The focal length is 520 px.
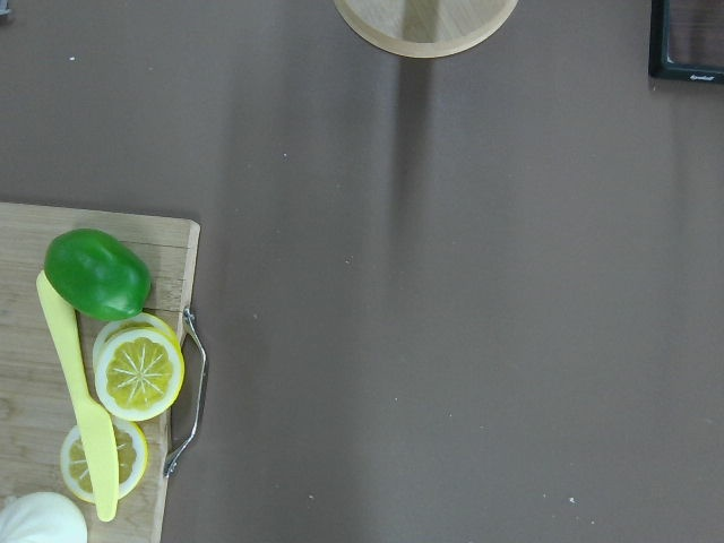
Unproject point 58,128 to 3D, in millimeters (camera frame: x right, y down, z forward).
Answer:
(-229, -106, 392)

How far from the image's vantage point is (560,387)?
0.360 m

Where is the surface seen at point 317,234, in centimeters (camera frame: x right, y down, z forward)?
(-3.3, -2.5, 37.7)

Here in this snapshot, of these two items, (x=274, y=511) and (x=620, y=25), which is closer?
(x=274, y=511)

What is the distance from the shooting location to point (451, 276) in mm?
371

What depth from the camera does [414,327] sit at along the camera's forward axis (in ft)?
1.208

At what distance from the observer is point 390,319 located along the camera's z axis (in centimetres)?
36.9

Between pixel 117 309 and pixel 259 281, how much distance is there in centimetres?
9.5

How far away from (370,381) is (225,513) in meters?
0.134

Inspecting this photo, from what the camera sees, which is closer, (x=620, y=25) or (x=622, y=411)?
(x=622, y=411)

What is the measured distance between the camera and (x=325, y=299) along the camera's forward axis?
37.2 cm

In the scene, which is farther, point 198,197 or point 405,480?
point 198,197

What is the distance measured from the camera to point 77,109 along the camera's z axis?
393 millimetres

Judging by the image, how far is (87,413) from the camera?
344 mm

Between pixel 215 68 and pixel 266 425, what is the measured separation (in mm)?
265

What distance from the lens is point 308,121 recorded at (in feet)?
1.268

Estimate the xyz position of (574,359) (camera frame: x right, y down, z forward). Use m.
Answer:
(0.146, 0.062, 0.362)

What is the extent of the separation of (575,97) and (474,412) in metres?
0.238

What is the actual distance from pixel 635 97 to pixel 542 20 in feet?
0.291

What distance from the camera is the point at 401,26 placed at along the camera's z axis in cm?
37.9

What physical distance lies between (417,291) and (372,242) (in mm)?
47
